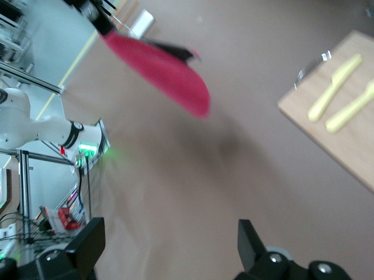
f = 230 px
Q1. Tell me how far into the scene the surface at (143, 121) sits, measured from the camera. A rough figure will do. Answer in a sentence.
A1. The distance from the camera to the surface at (143, 121) is 921 mm.

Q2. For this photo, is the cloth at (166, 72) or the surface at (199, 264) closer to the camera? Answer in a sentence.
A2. Of the cloth at (166, 72) and the surface at (199, 264), nearest the camera position is the cloth at (166, 72).

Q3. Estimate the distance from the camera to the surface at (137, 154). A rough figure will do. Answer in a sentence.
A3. Looking through the camera, the surface at (137, 154) is about 890 mm away.

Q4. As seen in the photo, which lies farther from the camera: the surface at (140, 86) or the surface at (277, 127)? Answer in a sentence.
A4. Between the surface at (140, 86) and the surface at (277, 127), the greater distance from the camera belongs to the surface at (140, 86).

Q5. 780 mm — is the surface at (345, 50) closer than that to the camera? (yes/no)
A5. yes

